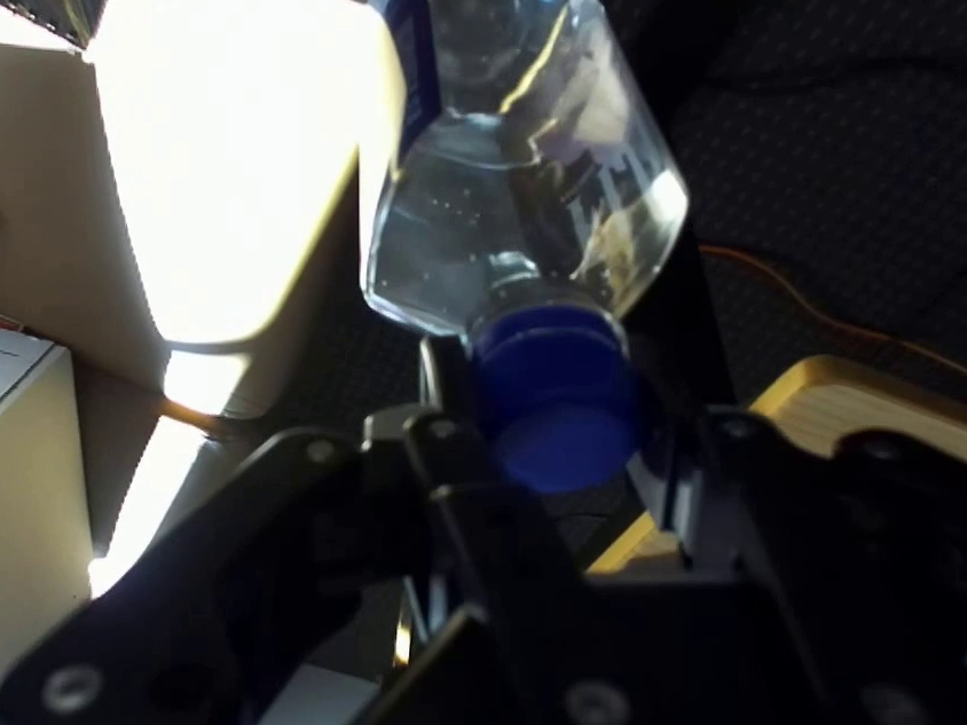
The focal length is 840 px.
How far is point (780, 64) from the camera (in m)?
1.013
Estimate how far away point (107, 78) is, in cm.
61.0
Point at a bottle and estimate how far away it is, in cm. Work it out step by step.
Pixel: (531, 204)
Opposite edges: (380, 193), (688, 204)
Apparent size = sqrt((688 - 380)^2 + (204 - 193)^2) = 308 px
Actual size ≈ 6.7 cm
Distance = focal length * actual size / apparent size = 840 * 6.7 / 308 = 18.3 cm
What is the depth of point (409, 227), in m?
0.180
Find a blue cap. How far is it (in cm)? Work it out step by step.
Pixel: (551, 368)
Opposite edges: (543, 306), (570, 489)
Apparent size = sqrt((570 - 543)^2 + (489 - 306)^2) = 185 px
Actual size ≈ 3.5 cm
Distance = focal length * actual size / apparent size = 840 * 3.5 / 185 = 15.9 cm
